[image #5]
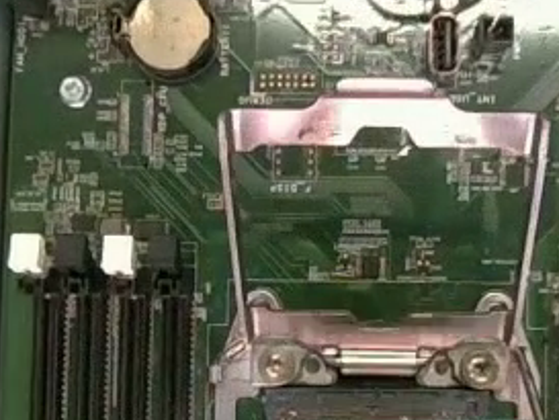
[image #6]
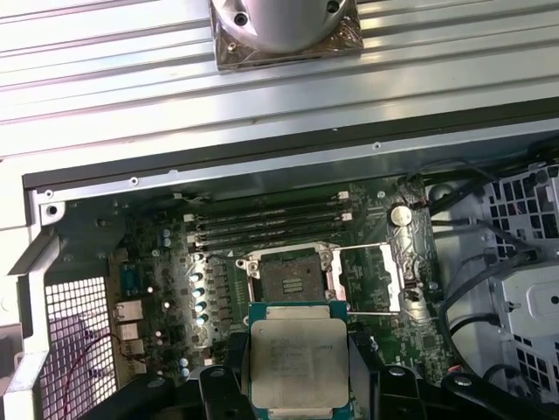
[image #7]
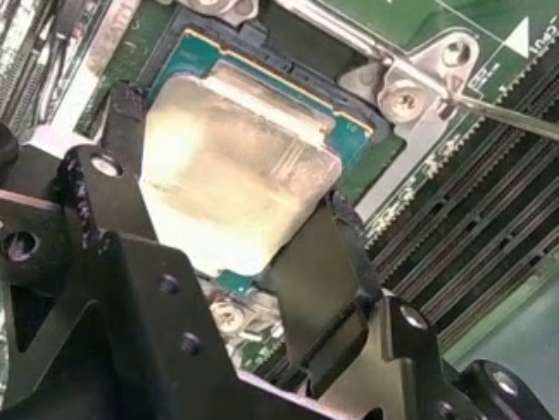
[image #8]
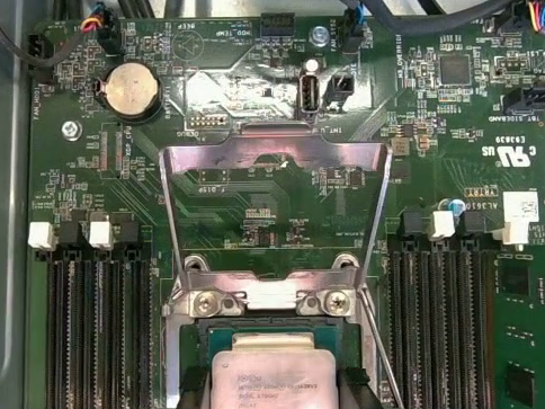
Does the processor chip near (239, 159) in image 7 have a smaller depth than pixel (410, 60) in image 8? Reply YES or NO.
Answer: YES
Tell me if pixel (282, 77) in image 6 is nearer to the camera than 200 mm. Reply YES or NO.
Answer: NO
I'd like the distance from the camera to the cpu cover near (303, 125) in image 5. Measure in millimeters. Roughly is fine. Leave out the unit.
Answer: 151
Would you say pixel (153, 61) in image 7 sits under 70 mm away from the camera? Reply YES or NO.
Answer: NO
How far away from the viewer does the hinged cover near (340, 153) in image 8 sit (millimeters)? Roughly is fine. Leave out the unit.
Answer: 165
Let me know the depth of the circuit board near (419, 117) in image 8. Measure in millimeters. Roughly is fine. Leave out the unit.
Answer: 172
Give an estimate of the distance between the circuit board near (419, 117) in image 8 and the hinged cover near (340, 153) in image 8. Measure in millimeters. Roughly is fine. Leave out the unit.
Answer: 35
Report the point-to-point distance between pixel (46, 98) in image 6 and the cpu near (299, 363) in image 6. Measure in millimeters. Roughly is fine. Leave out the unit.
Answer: 392
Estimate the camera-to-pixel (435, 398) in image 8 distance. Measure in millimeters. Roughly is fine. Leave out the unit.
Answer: 160
